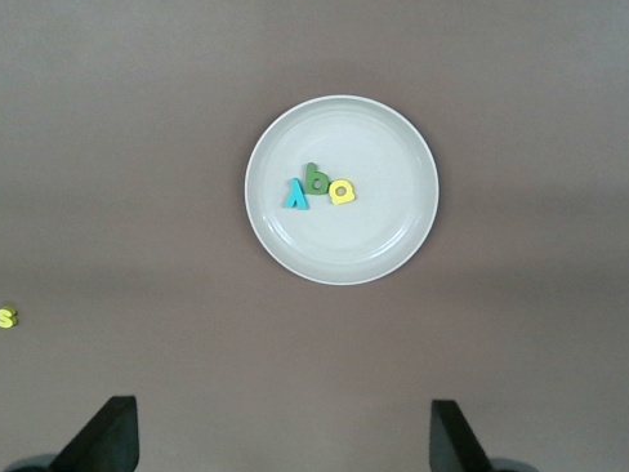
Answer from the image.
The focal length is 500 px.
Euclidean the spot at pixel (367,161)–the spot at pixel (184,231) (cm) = 21.7
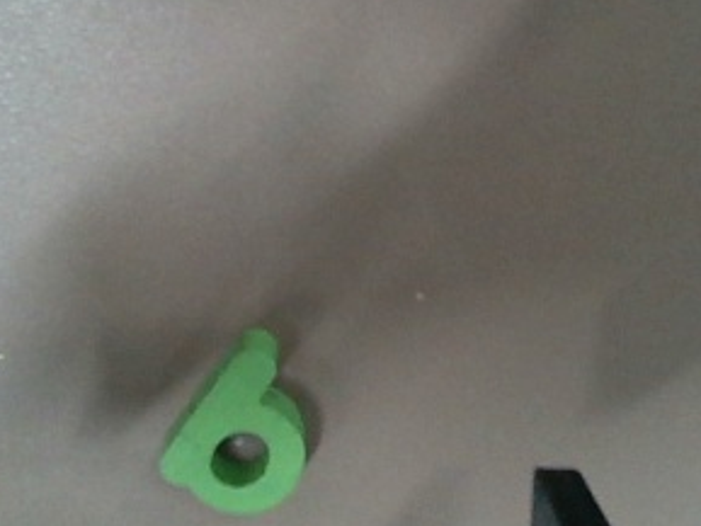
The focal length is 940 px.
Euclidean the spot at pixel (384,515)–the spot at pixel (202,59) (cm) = 9.7
